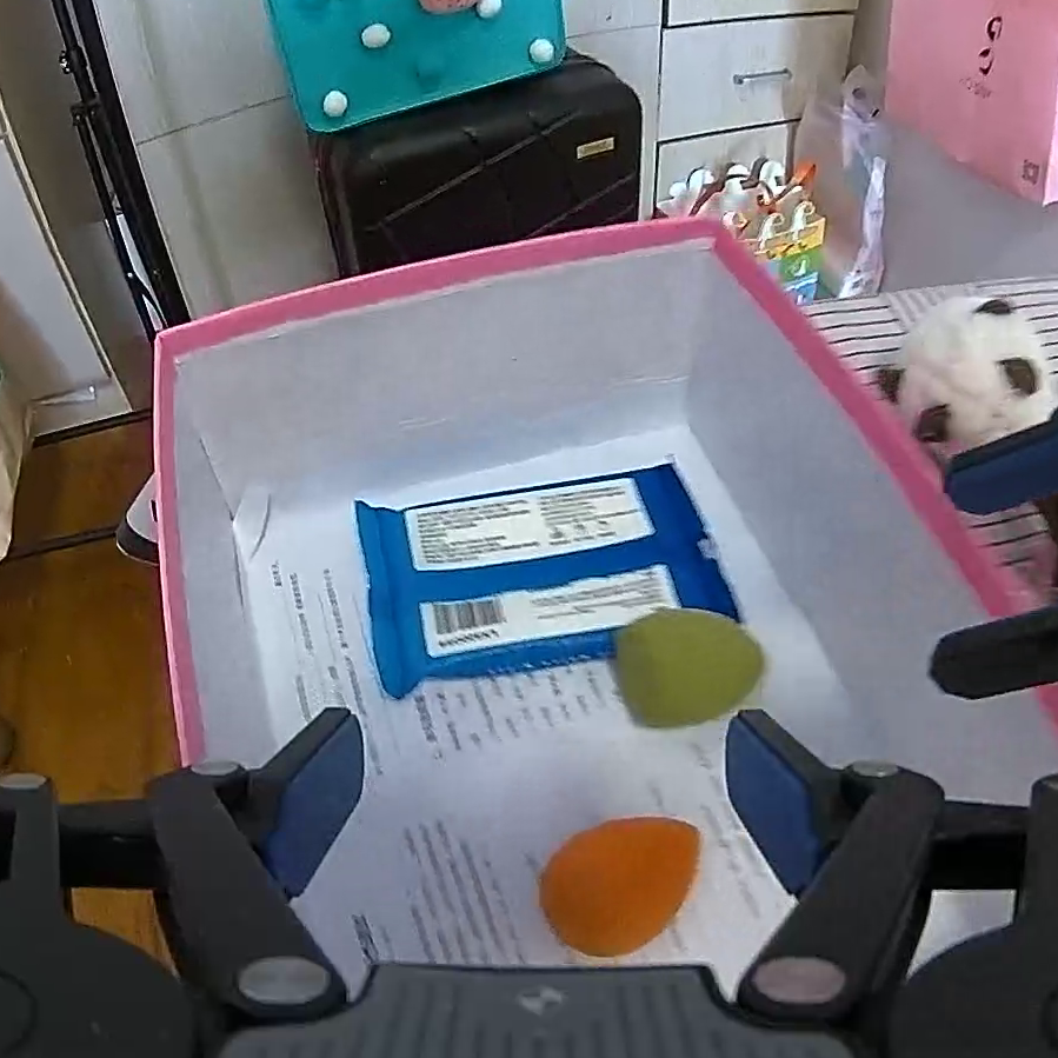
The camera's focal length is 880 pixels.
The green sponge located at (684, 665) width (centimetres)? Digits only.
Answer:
4.7
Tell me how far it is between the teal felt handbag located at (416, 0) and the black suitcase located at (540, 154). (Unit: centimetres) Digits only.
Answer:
20.9
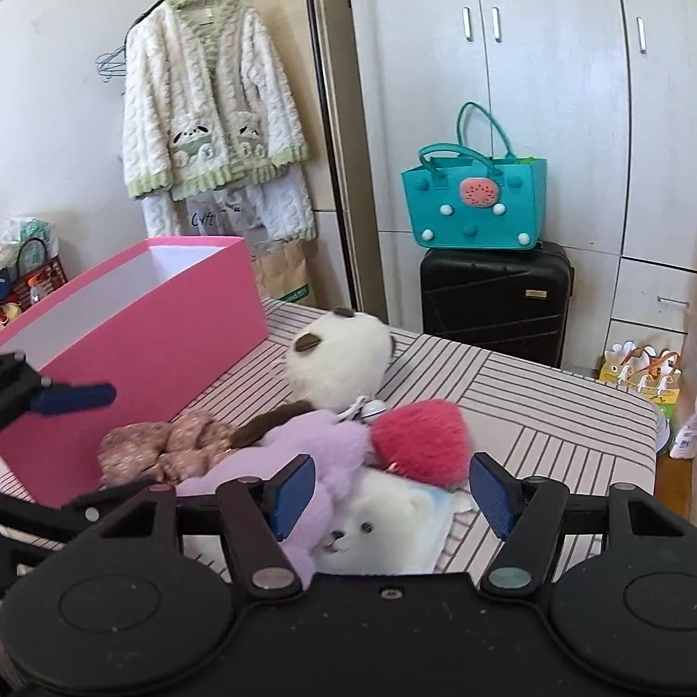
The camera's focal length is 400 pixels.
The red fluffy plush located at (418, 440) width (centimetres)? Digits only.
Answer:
5.1
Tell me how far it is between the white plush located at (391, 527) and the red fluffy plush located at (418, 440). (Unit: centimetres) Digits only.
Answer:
5.3
